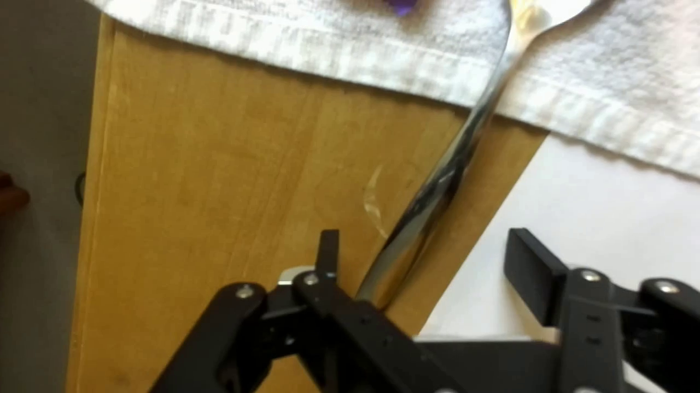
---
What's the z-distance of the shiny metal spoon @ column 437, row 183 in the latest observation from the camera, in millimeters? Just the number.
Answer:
159
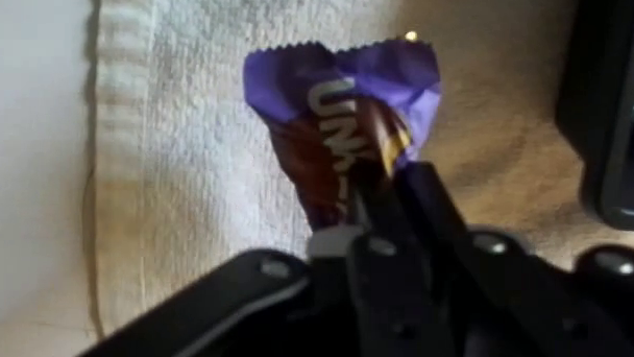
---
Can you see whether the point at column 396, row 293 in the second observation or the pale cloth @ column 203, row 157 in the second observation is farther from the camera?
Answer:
pale cloth @ column 203, row 157 in the second observation
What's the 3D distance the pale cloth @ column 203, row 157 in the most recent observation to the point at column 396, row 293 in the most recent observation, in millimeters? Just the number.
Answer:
130
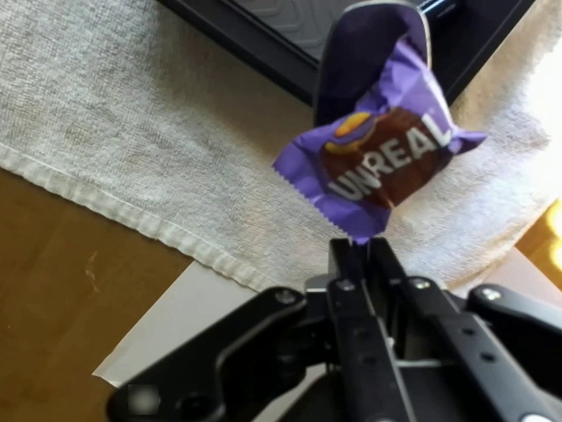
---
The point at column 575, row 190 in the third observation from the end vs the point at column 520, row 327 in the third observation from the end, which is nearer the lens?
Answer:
point at column 575, row 190 in the third observation from the end
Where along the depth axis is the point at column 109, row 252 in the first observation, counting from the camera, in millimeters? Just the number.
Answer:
192
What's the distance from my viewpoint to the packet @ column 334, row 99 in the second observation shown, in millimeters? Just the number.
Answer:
161
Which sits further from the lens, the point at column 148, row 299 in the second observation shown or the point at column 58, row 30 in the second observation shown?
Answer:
point at column 148, row 299 in the second observation shown
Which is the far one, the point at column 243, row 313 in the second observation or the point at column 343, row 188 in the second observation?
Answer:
point at column 343, row 188 in the second observation
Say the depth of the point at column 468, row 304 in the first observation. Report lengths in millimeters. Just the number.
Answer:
181
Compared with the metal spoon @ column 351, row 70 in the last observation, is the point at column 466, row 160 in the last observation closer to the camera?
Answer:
No.
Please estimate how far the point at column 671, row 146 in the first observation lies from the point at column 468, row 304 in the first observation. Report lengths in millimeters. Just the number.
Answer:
99
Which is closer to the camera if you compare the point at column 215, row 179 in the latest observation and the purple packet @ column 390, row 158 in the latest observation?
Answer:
purple packet @ column 390, row 158 in the latest observation
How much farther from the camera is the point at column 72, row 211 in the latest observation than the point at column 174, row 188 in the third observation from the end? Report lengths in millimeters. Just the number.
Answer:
101
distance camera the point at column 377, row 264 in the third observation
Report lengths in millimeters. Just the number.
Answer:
150
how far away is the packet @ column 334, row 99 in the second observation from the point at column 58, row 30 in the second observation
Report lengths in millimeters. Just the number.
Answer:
93
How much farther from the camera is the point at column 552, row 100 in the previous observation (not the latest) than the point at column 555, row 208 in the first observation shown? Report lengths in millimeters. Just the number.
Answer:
81
